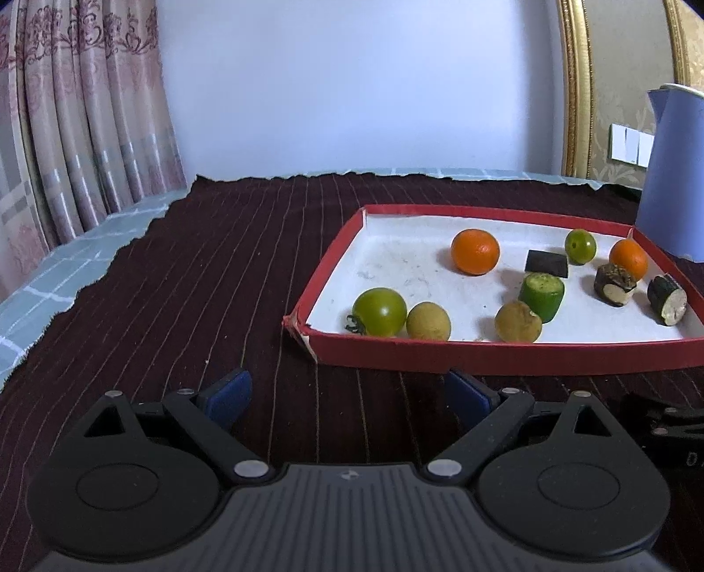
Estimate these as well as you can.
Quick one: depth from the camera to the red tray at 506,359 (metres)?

0.16 metres

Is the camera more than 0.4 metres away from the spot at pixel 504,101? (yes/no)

yes

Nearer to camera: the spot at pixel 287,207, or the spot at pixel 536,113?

the spot at pixel 287,207

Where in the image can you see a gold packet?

no gold packet visible

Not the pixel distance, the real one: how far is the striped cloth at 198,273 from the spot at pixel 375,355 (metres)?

0.23 metres

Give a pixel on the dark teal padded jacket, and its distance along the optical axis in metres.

not visible

